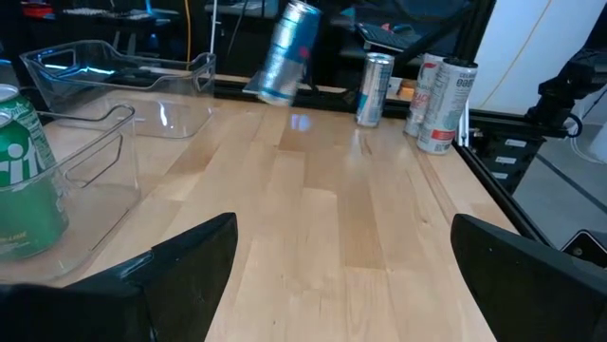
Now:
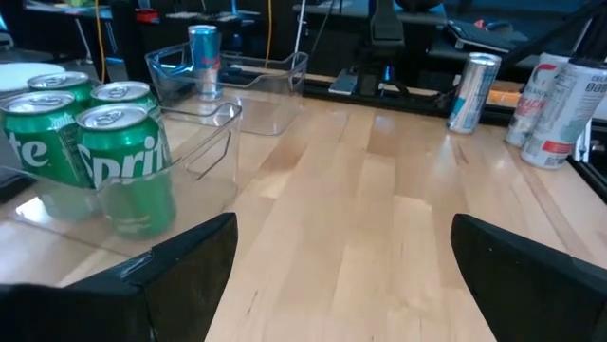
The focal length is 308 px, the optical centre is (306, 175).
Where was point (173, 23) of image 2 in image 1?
[72, 20]
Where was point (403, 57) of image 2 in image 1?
[316, 57]
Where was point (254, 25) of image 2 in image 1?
[170, 24]
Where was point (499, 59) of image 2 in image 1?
[392, 58]
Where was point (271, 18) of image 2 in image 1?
[190, 18]
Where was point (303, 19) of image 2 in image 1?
[217, 19]
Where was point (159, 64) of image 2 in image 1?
[42, 65]
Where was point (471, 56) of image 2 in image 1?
[369, 56]
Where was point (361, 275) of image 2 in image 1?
[267, 266]
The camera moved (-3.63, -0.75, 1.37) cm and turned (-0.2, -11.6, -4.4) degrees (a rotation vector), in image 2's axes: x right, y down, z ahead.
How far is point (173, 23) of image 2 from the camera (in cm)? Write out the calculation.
In image 1: (72, 20)
Lens distortion: small
With the camera's turn undone = (72, 20) rotated by (0.2, 11.6, 4.4) degrees = (169, 23)
Shift in x = 169 - 173 = -4 px, too small to triangulate
Estimated depth ≈ 206.0 cm
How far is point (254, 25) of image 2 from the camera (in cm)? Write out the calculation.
In image 1: (170, 24)
Lens distortion: small
With the camera's turn undone = (170, 24) rotated by (0.2, 11.6, 4.4) degrees = (250, 25)
Shift in x = 250 - 254 = -4 px, too small to triangulate
Estimated depth ≈ 254.5 cm
